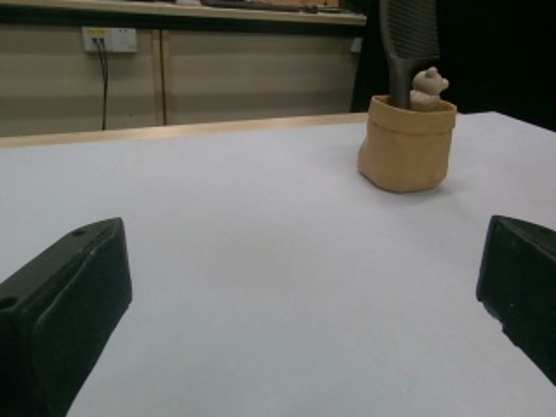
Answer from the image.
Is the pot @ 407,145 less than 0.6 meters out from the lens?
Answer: Yes
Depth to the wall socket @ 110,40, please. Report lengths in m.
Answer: 1.218 meters
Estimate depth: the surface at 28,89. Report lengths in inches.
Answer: 46.6 inches
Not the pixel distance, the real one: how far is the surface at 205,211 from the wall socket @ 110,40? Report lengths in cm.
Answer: 118.0 centimeters
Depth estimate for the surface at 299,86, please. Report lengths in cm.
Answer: 171.3 centimeters
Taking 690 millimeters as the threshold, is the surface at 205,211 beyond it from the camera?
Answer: No
